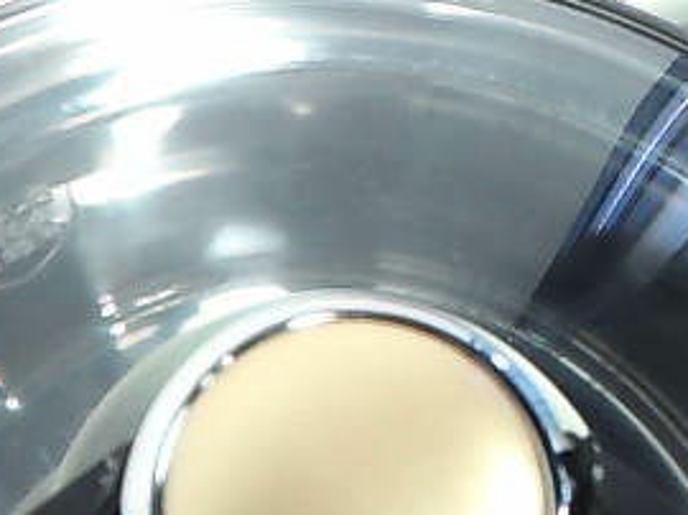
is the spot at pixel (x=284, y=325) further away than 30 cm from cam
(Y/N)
N.
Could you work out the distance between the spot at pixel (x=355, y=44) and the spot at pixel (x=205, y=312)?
I'd say 6.0 cm.
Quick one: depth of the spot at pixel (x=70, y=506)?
Roughly 11.1 cm from the viewpoint.
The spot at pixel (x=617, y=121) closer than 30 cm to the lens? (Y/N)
Y.
